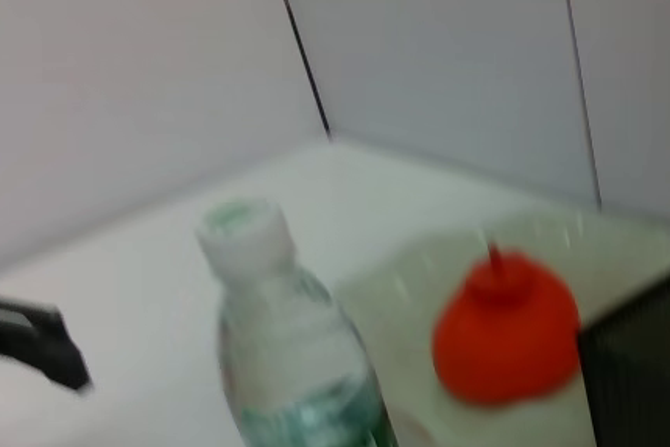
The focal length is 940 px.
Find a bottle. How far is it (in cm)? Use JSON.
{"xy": [301, 388], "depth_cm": 36.9}
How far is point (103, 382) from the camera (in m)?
0.632
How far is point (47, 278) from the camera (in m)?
0.811
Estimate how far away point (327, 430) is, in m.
0.377
